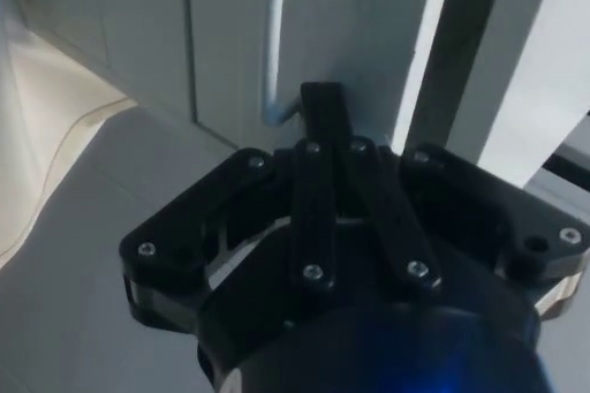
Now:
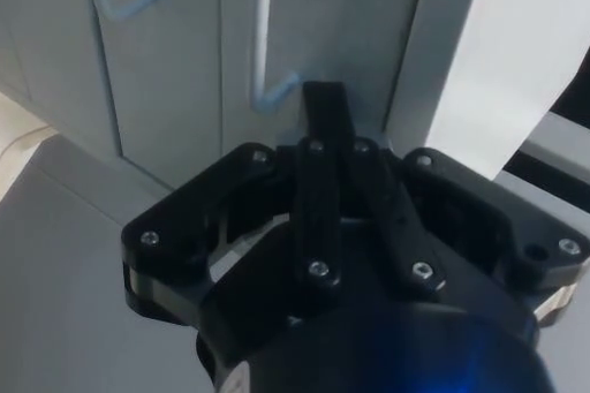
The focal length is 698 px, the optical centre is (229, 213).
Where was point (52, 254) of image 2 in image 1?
[96, 245]
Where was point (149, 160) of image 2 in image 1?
[223, 125]
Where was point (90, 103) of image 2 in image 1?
[170, 69]
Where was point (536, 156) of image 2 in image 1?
[580, 168]
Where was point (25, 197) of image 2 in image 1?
[72, 190]
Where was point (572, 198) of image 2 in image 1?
out of view
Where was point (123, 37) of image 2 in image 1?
[211, 1]
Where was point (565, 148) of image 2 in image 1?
out of view
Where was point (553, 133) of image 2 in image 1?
out of view
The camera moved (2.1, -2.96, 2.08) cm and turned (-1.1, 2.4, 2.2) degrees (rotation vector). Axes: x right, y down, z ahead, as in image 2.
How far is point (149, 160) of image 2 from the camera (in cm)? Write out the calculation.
Same point in image 1: (223, 125)
Lens distortion: small
Corrected for the turn = (223, 125) rotated by (1.1, -2.4, -2.2) degrees = (190, 112)
Parallax in y = 112 − 160 = -48 px
Pixels from centre = 112 − 213 = -101 px
Depth = (focal length × move down − pixels from centre × move ahead) ÷ parallax = (698 × (-2.96) − (-101) × 2.08) ÷ (-48) = (-2066.08 − (-210.08)) ÷ (-48) = -1856 ÷ (-48) = 38.7 cm
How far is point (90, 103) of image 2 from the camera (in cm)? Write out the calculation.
Same point in image 1: (170, 69)
Lens distortion: small
Corrected for the turn = (170, 69) rotated by (1.1, -2.4, -2.2) degrees = (134, 57)
Parallax in y = 57 − 103 = -46 px
Pixels from centre = 57 − 213 = -156 px
Depth = (focal length × move down − pixels from centre × move ahead) ÷ parallax = (698 × (-2.96) − (-156) × 2.08) ÷ (-46) = (-2066.08 − (-324.48)) ÷ (-46) = -1741.6 ÷ (-46) = 37.9 cm
